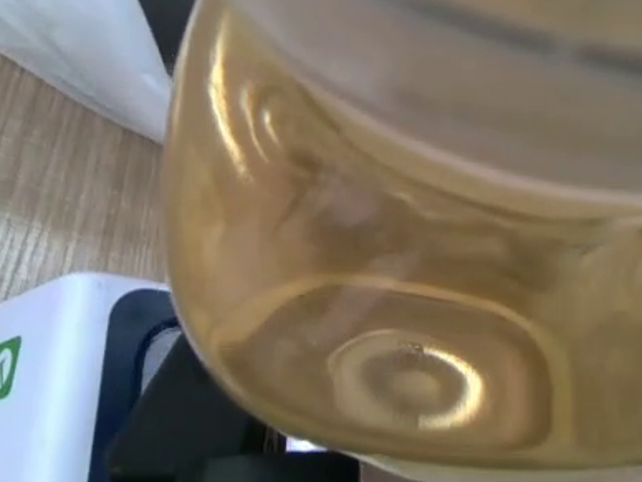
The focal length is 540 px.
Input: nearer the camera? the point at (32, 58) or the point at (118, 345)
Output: the point at (118, 345)
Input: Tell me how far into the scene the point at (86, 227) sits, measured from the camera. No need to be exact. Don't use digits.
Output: twenty-four centimetres
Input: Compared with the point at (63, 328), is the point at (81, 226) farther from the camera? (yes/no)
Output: yes
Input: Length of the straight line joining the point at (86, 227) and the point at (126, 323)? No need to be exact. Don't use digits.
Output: eight centimetres
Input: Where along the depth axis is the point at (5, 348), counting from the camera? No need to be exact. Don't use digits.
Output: eighteen centimetres
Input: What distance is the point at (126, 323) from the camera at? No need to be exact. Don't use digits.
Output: eighteen centimetres
